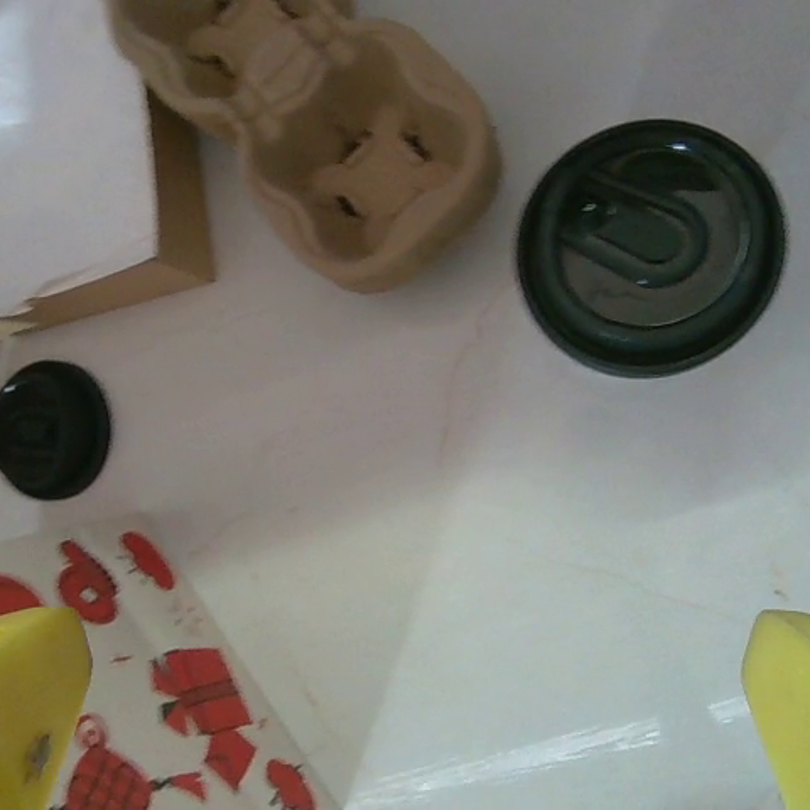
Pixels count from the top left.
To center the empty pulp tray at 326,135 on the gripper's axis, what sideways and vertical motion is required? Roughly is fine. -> left by 4 cm; up by 4 cm
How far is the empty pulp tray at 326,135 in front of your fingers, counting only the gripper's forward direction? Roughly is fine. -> about 28 cm
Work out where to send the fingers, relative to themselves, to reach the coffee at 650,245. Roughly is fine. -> right by 8 cm; up by 2 cm; forward by 15 cm
